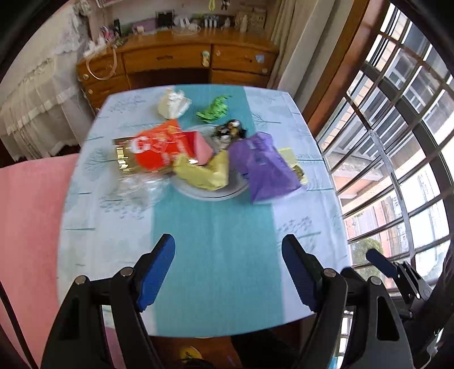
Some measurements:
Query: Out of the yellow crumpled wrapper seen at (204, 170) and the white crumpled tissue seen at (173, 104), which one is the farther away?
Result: The white crumpled tissue is the farther one.
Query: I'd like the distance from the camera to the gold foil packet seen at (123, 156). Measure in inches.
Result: About 11.9 inches from the camera.
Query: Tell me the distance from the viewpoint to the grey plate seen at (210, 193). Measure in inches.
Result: 13.2 inches.
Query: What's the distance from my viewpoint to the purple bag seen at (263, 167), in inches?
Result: The purple bag seen at (263, 167) sits about 11.1 inches away.
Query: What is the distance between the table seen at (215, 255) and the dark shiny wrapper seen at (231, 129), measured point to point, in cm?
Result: roughly 25.0 centimetres
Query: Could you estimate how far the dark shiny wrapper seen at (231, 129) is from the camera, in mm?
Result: Approximately 349 millimetres.
